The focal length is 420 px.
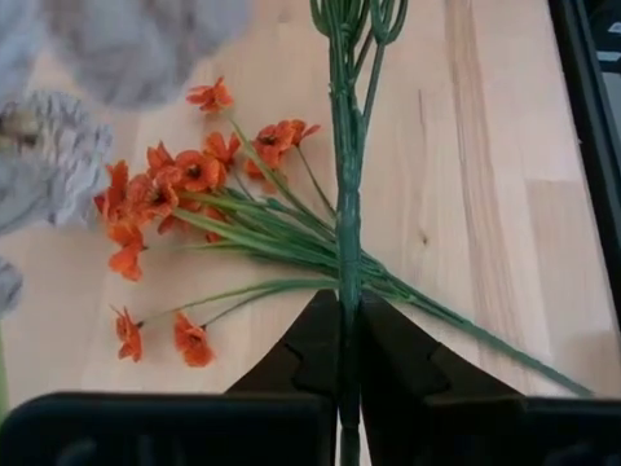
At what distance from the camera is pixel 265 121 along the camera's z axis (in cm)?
31.1

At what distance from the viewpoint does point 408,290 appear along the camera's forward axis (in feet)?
0.870

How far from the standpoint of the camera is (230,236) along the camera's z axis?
0.818 feet

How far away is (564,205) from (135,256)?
0.945 feet

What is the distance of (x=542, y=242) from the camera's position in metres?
0.290

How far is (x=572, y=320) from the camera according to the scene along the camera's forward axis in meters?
0.271

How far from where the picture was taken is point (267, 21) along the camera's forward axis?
13.73 inches

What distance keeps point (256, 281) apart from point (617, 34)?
1.830 feet

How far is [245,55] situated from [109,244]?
18.2 centimetres

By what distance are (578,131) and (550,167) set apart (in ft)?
0.164

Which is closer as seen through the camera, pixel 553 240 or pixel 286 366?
pixel 286 366

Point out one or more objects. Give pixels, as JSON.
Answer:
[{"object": "thin green stem", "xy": [347, 194]}]

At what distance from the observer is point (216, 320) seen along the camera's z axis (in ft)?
0.829

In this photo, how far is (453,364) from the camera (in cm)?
6.7

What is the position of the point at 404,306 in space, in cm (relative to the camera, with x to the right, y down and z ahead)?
(5.8, 4.6, 26.4)

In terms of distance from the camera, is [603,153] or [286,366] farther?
[603,153]

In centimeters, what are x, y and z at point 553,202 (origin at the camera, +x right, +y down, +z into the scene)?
(17.1, -2.1, 30.3)

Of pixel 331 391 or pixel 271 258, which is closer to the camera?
pixel 331 391
